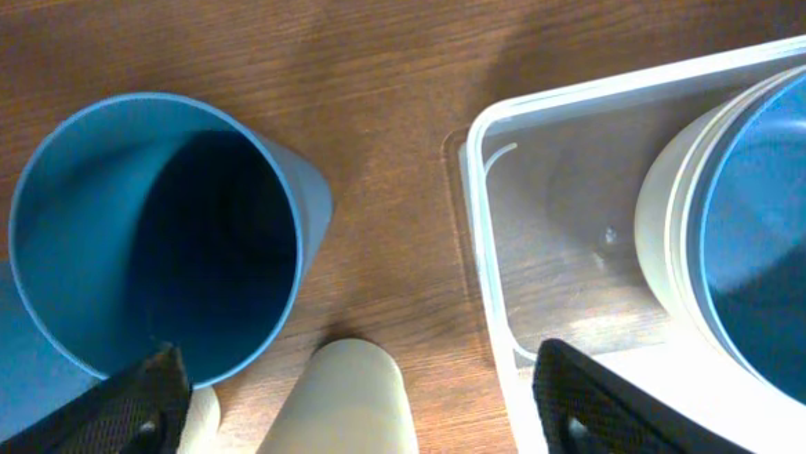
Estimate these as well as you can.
Which is closer to the end-of-arm tool, the blue cup seen at [159, 235] or the cream bowl seen at [661, 220]? Answer in a sentence. The blue cup is nearer.
Estimate how far the cream cup seen at [344, 406] sits to the left or right of the gripper tips. Answer in a sentence. That's 9 millimetres to the left.
From the fingertips, how far forward (along the gripper axis) is the cream cup seen at [344, 406]? Tell me briefly. Approximately 70 millimetres.
